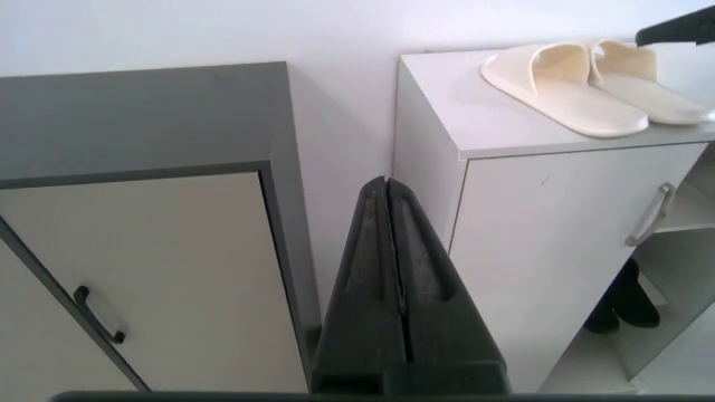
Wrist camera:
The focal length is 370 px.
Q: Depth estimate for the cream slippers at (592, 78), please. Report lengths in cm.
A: Roughly 48.4 centimeters.
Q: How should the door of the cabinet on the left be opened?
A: Grip the dark handle and pull gently.
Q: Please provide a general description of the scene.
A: Two cabinets stand against a plain, pale wall with a gap between them. The left one has a grey frame and light doors, while the right one is white, with footwear on top and open shelves to one side. Dark gripper fingers extend into the view from the bottom centre.
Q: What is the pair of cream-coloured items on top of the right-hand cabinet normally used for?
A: Wearing on the feet.
